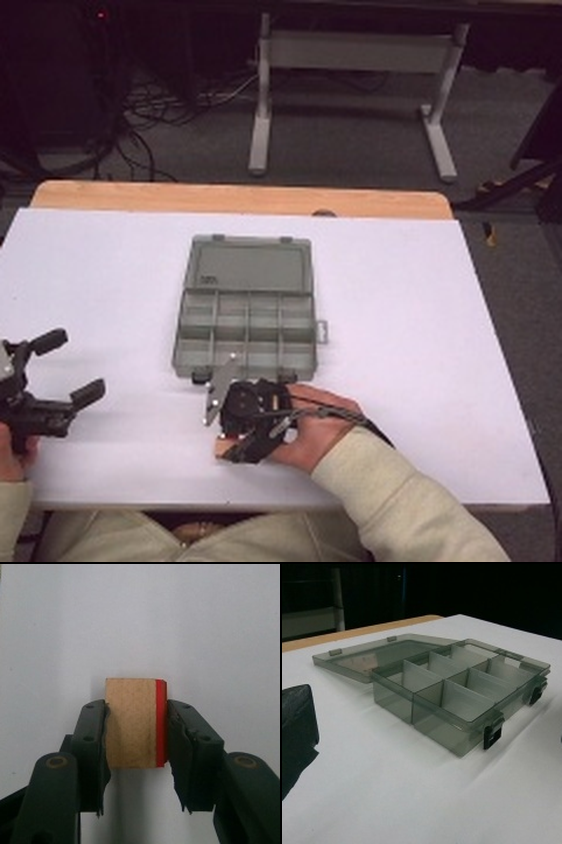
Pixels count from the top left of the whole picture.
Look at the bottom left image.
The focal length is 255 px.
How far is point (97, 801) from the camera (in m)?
0.072
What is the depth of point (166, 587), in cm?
12.1
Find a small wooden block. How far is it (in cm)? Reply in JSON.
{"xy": [131, 723], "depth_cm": 8.8}
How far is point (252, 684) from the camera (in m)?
0.117
